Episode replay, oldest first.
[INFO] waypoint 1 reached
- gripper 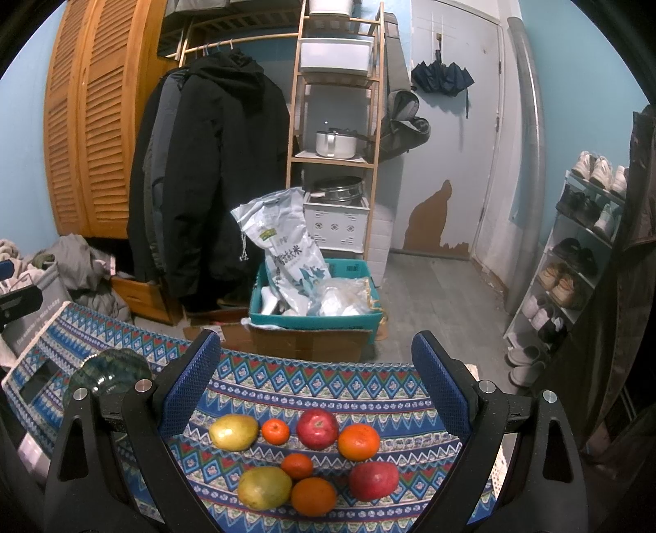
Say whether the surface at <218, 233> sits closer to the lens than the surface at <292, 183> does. Yes
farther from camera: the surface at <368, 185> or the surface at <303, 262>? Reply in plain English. The surface at <368, 185>, I'd say.
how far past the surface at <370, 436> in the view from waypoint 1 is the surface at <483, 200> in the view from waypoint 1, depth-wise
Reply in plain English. By about 1.205 m.
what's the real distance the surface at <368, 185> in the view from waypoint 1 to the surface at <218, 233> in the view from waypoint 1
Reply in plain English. Approximately 0.592 m.
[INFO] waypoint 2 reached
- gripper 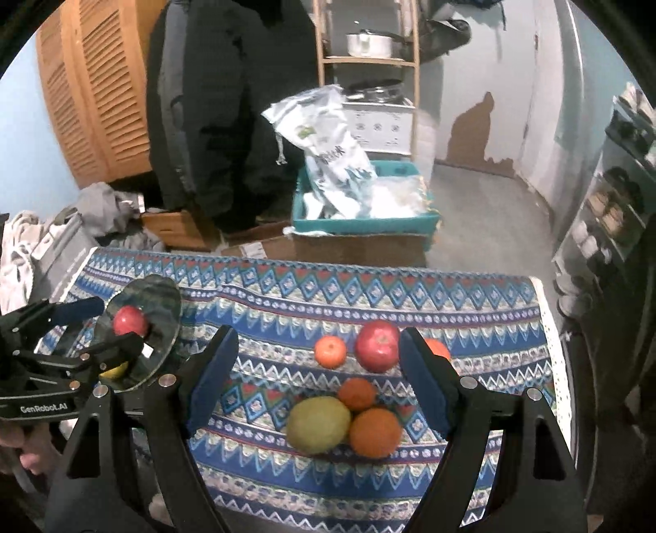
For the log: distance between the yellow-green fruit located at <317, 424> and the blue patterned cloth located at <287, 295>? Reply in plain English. Close to 0.224 m.
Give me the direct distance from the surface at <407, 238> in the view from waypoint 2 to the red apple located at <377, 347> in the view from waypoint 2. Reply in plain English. Close to 0.367 m.
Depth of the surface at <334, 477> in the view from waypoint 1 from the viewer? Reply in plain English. It's roughly 0.289 m from the lens.
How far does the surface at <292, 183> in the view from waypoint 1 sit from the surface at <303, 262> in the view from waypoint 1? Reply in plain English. Approximately 0.308 m.
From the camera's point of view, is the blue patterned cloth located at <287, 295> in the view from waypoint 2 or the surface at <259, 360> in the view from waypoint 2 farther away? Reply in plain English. The blue patterned cloth located at <287, 295> in the view from waypoint 2 sits farther back.
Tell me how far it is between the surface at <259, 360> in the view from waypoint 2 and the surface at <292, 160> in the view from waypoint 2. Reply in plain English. About 0.527 m, straight-line.
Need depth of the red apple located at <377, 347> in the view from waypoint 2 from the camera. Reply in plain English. Looks like 0.299 m.
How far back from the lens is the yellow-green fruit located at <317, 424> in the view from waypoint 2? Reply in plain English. I'd say 0.231 m.
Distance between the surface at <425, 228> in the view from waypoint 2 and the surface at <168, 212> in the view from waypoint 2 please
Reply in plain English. ~0.960 m
